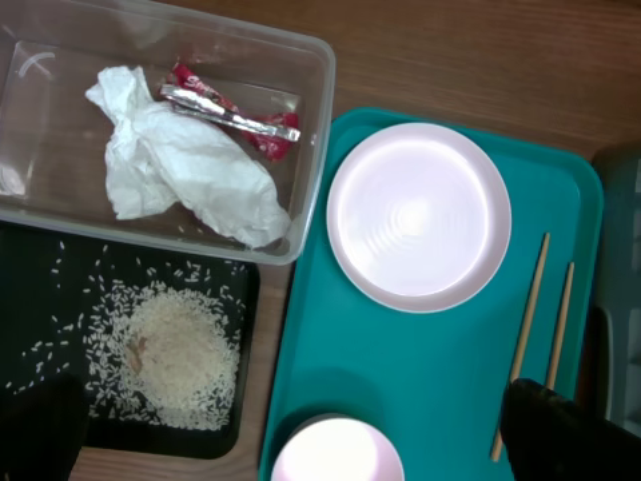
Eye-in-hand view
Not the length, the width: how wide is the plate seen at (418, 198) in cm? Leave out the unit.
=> 18.7
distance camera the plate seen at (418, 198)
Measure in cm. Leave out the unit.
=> 44.4
